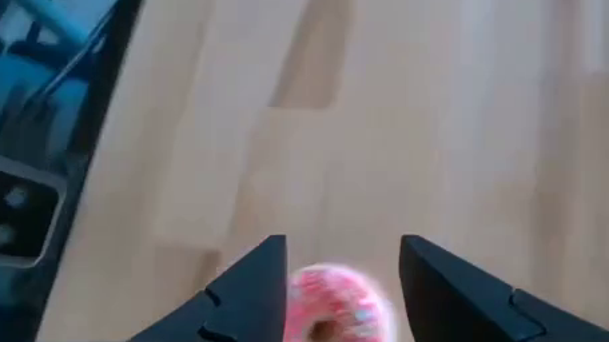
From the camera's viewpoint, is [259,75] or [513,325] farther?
[259,75]

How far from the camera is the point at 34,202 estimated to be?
0.223 meters

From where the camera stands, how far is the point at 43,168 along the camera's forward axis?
0.777 ft

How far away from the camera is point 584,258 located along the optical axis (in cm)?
13.8

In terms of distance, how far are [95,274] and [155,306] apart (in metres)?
0.042

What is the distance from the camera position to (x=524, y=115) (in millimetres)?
158

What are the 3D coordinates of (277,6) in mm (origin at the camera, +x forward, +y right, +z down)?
(220, -14, -83)

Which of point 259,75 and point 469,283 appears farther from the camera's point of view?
point 259,75

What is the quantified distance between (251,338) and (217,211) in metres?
0.134

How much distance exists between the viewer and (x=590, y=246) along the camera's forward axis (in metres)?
0.138

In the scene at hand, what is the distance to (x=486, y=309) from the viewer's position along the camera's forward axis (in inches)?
2.61

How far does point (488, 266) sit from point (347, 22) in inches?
4.81

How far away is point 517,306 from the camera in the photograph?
6.7 centimetres

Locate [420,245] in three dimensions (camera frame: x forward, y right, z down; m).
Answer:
(0.097, 0.026, 0.017)

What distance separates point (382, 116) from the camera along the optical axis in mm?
179

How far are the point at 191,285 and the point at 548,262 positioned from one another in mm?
141

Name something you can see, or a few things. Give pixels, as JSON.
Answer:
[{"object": "pink donut", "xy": [333, 321]}]

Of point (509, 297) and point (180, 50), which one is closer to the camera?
point (509, 297)
